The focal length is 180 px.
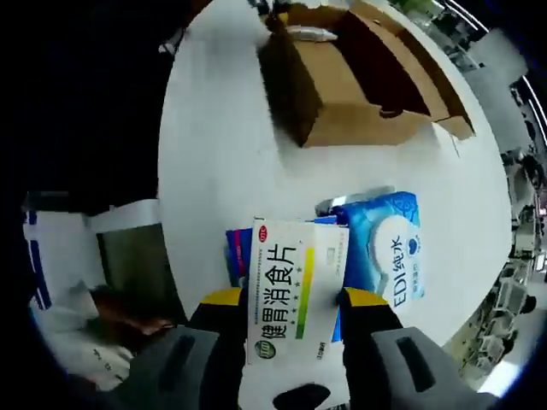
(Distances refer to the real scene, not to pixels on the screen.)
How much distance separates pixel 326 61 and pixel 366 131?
18.3 cm

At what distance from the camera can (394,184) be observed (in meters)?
0.225

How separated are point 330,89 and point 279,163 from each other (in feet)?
0.501

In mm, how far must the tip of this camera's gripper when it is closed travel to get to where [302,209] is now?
99

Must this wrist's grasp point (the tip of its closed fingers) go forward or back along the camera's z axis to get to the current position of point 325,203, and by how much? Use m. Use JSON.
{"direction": "forward", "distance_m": 0.085}

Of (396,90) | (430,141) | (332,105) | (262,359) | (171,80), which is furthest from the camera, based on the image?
(430,141)

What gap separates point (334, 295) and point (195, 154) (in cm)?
21.9

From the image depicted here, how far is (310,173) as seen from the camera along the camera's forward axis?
215 millimetres

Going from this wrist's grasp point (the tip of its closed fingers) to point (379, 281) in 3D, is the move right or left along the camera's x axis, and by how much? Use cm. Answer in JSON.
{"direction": "right", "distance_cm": 7.9}

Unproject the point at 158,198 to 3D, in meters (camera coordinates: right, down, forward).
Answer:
(-0.169, -0.014, 0.195)

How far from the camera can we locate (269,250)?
0.329 ft

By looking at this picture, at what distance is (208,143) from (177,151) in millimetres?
47

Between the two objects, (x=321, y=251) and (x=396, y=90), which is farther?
(x=396, y=90)

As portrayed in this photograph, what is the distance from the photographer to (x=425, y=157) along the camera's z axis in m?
0.239

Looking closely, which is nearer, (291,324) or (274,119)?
(291,324)

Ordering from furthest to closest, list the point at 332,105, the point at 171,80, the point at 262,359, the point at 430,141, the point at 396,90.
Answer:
1. the point at 430,141
2. the point at 171,80
3. the point at 396,90
4. the point at 332,105
5. the point at 262,359

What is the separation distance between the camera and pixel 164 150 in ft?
0.655

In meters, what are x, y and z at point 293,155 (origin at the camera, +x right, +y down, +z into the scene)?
(0.009, -0.067, 0.215)

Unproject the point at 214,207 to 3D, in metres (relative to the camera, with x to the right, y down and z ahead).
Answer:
(-0.084, -0.002, 0.201)

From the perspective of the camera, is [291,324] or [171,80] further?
[171,80]

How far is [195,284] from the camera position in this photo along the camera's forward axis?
189 millimetres

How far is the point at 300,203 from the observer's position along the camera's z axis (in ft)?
0.689

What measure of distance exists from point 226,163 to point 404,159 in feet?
0.859

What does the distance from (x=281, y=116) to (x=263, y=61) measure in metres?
0.130

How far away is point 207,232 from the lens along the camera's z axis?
0.646ft

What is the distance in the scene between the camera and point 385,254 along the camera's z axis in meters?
0.144

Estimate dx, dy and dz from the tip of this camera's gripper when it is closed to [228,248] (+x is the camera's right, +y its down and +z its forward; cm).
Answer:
(-7.8, -0.9, 7.0)
